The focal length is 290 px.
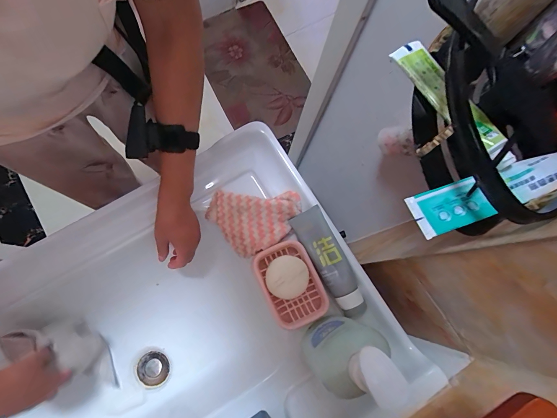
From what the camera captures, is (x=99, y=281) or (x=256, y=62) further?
(x=256, y=62)

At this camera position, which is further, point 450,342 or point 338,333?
point 450,342

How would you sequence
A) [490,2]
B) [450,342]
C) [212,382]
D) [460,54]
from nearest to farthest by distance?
[460,54] → [490,2] → [450,342] → [212,382]

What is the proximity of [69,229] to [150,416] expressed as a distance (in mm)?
383

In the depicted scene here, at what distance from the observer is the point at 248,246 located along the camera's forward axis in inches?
18.71

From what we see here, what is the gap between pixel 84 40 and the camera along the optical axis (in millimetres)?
249

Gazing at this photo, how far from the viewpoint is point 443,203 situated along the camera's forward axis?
0.309 meters

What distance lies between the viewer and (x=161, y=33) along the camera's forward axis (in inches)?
13.59

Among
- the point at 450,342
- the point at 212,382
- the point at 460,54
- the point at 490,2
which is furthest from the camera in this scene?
the point at 212,382

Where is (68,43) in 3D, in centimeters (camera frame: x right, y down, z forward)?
(-18.2, -14.3, 24.2)

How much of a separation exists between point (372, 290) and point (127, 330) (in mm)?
452

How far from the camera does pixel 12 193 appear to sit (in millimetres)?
1158

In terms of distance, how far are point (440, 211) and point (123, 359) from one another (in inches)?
22.50

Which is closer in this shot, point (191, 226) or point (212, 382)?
point (191, 226)

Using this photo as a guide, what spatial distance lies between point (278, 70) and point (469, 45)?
1.281m

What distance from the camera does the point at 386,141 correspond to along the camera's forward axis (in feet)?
1.919

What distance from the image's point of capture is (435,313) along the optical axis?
44.4cm

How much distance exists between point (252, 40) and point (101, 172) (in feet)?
3.640

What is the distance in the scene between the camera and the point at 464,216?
29.9cm

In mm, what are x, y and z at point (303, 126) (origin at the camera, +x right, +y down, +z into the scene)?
(71, -251, 909)

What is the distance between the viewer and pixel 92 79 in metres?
0.383

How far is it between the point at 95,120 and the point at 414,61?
1.944 feet

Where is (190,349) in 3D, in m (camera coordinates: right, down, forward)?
(-0.175, 0.274, 0.547)
